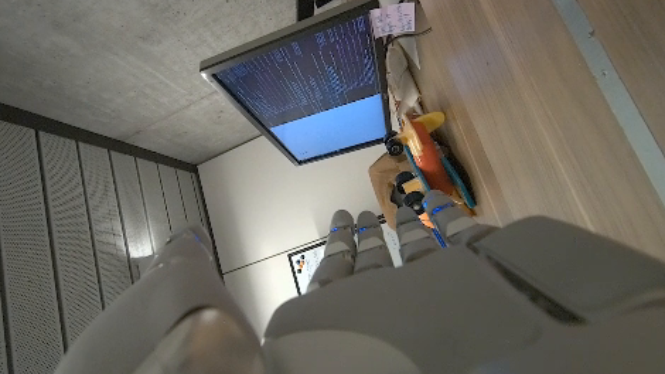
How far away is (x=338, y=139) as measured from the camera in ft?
3.538

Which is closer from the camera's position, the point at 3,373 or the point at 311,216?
the point at 3,373

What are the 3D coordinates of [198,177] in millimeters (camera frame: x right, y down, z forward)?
(-1122, -71, 2495)

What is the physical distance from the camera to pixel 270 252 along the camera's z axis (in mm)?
2292

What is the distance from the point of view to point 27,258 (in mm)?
1128

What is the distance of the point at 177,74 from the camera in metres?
1.469

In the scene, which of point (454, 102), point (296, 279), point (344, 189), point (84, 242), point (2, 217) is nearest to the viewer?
point (454, 102)

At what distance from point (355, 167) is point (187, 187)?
128.1cm

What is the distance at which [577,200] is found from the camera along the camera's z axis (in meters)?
0.308

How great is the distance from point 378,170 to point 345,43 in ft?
3.459

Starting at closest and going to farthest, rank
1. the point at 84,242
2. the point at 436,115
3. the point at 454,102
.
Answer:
the point at 454,102
the point at 436,115
the point at 84,242

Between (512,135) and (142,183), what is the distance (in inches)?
80.73

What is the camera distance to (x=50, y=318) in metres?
1.135

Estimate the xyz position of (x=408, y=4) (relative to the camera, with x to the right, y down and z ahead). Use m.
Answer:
(0.133, -0.304, 0.593)

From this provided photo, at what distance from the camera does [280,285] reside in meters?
2.245

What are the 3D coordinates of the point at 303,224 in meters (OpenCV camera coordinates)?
(-0.224, 0.251, 2.276)

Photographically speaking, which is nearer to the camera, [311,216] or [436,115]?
[436,115]

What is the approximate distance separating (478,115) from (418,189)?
1.462ft

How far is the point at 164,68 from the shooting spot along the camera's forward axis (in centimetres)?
140.1

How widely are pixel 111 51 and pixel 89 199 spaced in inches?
28.41

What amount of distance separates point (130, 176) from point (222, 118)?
658 mm

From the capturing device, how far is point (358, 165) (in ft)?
7.448

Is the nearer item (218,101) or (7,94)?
(7,94)
